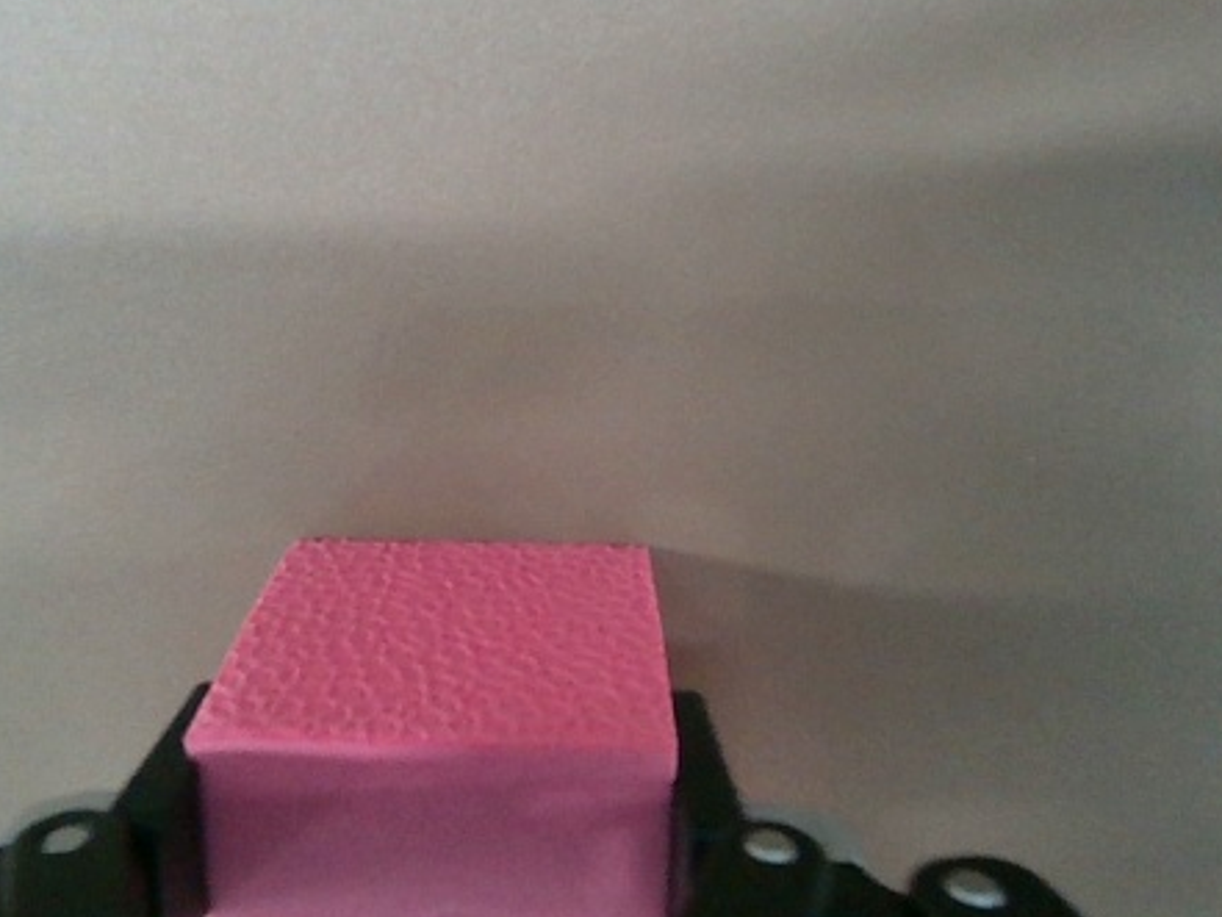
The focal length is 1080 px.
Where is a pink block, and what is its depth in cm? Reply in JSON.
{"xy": [430, 741], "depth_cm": 12.8}
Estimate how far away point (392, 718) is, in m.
0.132
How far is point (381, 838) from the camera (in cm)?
13.0
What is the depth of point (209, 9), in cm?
15.4
